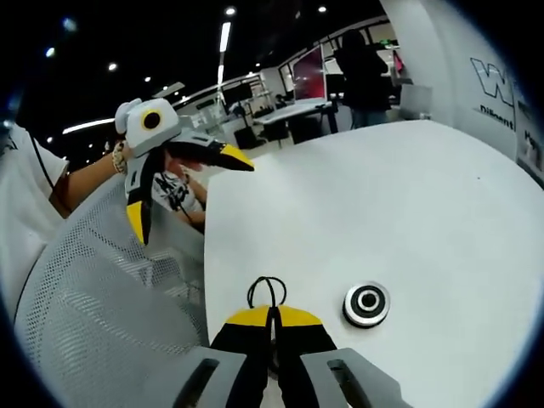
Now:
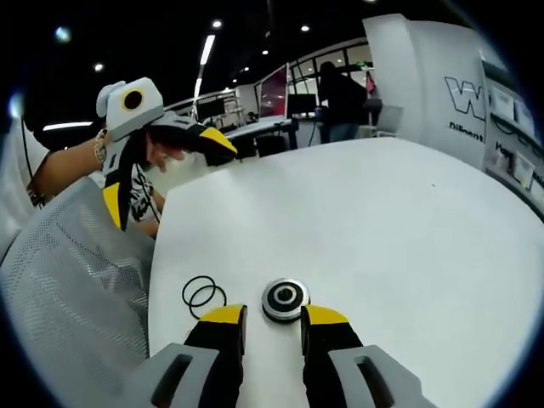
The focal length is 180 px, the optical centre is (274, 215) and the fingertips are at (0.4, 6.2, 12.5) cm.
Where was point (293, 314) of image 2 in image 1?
[376, 320]
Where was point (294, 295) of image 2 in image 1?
[377, 300]
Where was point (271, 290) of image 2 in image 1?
[354, 295]
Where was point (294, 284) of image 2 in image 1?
[375, 288]
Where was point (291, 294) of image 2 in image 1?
[374, 299]
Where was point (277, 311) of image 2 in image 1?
[360, 317]
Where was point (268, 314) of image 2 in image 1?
[349, 318]
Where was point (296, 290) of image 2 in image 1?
[379, 294]
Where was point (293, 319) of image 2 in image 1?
[374, 324]
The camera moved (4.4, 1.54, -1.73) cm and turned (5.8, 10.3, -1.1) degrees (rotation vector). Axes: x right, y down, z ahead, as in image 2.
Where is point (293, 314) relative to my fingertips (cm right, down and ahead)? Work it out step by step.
In image 1: (376, 320)
Lens distortion: too large to triangulate
Estimated depth ≈ 12.8 cm
Right of the camera ≈ 1.5 cm
Down from the camera ≈ 7.9 cm
Offset = (right, down, depth) − fingertips = (1.5, 7.9, 12.8) − (0.4, 6.2, 12.5) = (1.1, 1.7, 0.3) cm
Would closing now pinch that exact spot? maybe
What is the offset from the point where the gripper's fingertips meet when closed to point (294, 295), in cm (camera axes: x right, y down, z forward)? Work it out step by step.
In image 1: (377, 300)
Lens distortion: too large to triangulate
Estimated depth ≈ 14.0 cm
Right of the camera ≈ 1.7 cm
Down from the camera ≈ 6.7 cm
Offset = (right, down, depth) − fingertips = (1.7, 6.7, 14.0) − (0.4, 6.2, 12.5) = (1.3, 0.5, 1.5) cm
Would closing now pinch that exact spot? maybe
